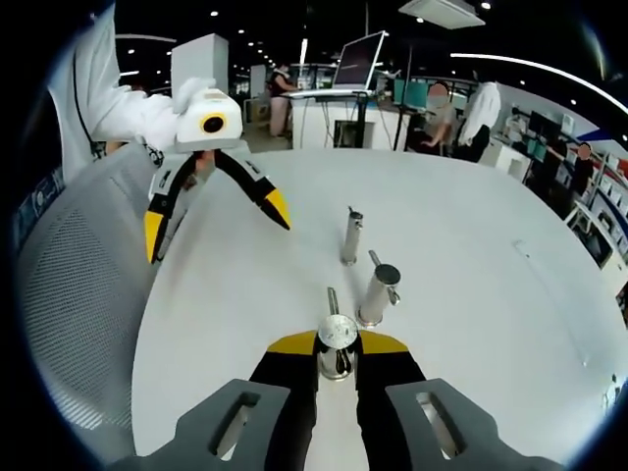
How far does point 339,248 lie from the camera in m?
0.247

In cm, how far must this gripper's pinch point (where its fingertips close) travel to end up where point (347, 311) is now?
6.1

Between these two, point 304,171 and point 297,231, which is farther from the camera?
point 304,171

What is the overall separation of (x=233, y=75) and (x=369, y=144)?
3942 mm

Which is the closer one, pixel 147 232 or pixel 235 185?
pixel 147 232

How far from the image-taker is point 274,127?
3.066 meters

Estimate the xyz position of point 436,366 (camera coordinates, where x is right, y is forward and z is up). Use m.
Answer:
(0.096, 0.140, -0.110)

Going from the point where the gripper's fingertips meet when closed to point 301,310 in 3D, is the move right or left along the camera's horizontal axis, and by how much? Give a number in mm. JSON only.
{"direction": "left", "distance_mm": 26}

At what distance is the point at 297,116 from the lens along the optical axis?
174.2cm

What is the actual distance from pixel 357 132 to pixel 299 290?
818 millimetres

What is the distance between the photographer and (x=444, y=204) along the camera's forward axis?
1.153 feet

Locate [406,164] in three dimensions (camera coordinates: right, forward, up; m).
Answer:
(0.213, 0.496, 0.200)

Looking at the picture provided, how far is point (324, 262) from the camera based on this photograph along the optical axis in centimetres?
23.0

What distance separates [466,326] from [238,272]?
0.250 m

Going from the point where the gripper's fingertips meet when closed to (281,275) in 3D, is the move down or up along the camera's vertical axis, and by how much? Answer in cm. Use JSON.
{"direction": "up", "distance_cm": 2.5}

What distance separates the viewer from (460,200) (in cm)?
37.3

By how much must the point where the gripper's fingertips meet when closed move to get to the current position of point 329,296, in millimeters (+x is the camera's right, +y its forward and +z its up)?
(-1, 70, 8)

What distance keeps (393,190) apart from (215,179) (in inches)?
14.47

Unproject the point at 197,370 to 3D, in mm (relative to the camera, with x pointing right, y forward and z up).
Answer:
(-108, 126, -109)

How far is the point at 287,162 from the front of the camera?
456 millimetres

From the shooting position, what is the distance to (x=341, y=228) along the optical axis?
0.908ft

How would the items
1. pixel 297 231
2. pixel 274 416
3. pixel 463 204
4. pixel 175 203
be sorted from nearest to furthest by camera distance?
pixel 274 416 < pixel 175 203 < pixel 297 231 < pixel 463 204

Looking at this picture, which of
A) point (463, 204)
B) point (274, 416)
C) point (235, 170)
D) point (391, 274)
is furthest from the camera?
point (463, 204)

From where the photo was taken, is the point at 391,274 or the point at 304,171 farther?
the point at 304,171

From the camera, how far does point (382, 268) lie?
0.466 feet

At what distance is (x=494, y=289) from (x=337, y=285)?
20.7cm

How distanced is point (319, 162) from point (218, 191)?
236 mm
